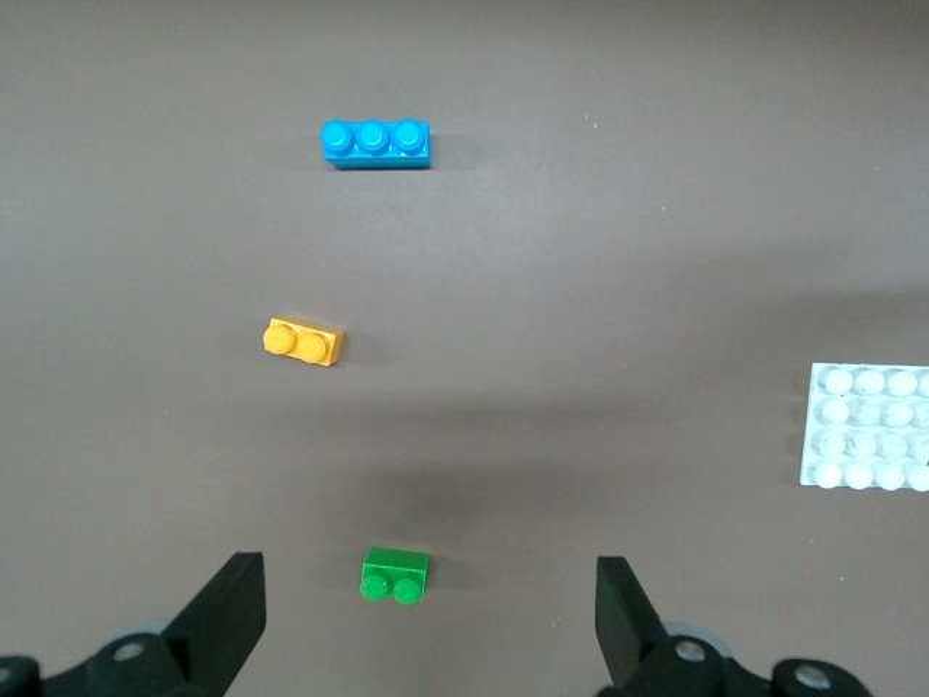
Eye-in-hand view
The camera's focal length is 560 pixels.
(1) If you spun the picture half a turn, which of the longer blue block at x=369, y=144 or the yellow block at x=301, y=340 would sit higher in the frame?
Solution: the yellow block
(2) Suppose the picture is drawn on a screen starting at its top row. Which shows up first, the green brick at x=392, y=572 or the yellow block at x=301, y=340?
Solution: the yellow block
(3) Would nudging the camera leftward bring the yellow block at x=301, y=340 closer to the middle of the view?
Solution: yes
